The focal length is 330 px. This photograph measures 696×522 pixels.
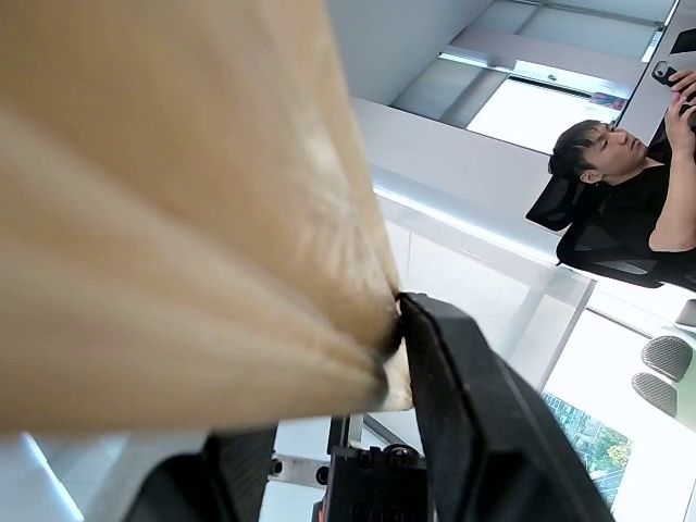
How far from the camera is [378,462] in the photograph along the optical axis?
0.379 feet

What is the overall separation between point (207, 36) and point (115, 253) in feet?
0.100

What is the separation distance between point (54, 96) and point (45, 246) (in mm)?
17

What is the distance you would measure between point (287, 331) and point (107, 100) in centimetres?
4.2

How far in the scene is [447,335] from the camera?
6.9 centimetres

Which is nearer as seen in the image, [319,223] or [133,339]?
[133,339]

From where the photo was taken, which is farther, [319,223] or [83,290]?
[319,223]

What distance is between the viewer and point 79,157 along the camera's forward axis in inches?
1.50

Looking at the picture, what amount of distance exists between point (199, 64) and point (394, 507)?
0.420 feet

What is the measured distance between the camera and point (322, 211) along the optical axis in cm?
6.6

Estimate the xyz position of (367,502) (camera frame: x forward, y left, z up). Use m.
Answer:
(0.110, -0.007, -0.073)

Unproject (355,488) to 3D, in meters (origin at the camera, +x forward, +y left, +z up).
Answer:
(0.111, -0.003, -0.070)

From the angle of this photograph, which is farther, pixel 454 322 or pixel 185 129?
pixel 454 322

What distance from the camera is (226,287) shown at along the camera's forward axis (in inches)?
2.02

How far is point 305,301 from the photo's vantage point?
0.065 meters

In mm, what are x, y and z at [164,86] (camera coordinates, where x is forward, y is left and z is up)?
(40, 22, 24)

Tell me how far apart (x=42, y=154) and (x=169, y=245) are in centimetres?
1.6

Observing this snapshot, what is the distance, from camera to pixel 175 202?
4.5cm

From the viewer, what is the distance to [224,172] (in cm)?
4.9

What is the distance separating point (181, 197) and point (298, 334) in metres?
0.032

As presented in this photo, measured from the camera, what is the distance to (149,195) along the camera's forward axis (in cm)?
4.3
